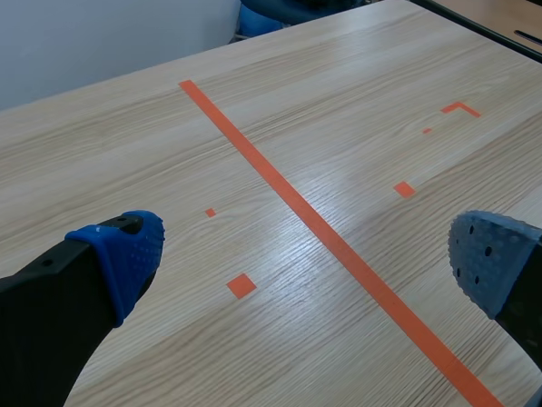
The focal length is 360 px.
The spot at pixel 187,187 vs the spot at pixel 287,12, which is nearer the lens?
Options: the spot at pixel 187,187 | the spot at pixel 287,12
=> the spot at pixel 187,187
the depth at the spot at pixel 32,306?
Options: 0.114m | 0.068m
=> 0.068m
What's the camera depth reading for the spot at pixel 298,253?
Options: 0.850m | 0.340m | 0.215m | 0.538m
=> 0.340m
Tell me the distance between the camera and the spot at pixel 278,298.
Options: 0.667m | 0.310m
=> 0.310m
